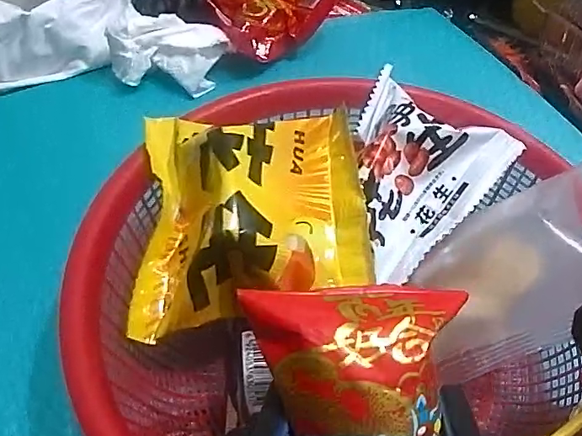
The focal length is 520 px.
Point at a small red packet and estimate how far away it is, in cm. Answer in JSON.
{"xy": [347, 354], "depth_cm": 9.7}
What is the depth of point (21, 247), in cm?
18.5
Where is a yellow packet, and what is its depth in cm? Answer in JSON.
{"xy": [263, 206], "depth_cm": 13.3}
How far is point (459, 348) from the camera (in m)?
0.16
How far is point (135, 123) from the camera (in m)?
0.24
